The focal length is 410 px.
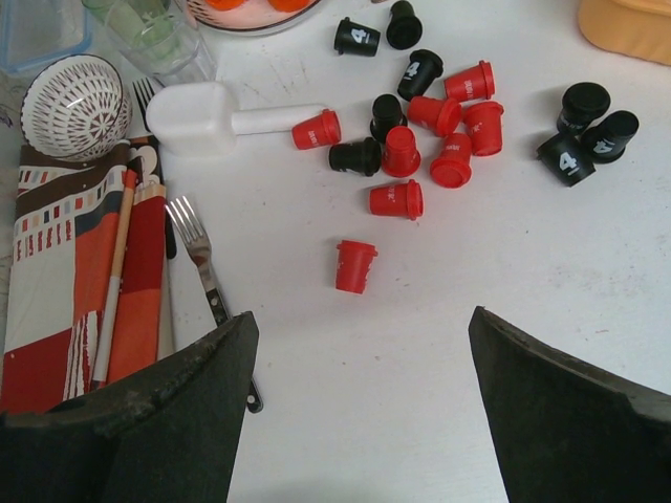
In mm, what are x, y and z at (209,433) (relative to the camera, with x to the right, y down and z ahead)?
(-30, 42, 96)

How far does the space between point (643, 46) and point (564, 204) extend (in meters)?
0.163

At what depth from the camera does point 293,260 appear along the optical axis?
38.5 centimetres

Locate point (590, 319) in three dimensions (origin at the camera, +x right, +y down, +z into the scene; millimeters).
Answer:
(206, 53, 330)

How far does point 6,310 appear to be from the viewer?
16.38 inches

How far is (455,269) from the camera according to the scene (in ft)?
1.176

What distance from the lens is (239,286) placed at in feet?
1.267

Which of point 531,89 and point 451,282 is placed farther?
point 531,89

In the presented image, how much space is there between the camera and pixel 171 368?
91mm

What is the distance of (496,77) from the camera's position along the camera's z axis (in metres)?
0.406

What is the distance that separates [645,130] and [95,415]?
1.507 ft

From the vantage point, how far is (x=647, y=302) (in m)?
0.326

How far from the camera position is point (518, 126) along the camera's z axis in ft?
1.272

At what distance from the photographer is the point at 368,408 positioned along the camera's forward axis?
337mm

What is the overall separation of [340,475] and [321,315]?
0.129 m

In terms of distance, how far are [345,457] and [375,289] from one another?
0.459 ft

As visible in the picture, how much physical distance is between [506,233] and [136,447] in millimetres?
350

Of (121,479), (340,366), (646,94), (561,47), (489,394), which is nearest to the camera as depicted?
(121,479)

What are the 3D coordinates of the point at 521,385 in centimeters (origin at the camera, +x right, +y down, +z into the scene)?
(4.3, 3.1, 9.5)

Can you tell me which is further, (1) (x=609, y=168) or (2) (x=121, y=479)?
(1) (x=609, y=168)

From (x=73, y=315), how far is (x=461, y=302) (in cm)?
35.0

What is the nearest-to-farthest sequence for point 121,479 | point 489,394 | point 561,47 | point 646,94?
1. point 121,479
2. point 489,394
3. point 646,94
4. point 561,47

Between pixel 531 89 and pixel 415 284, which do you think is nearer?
pixel 415 284
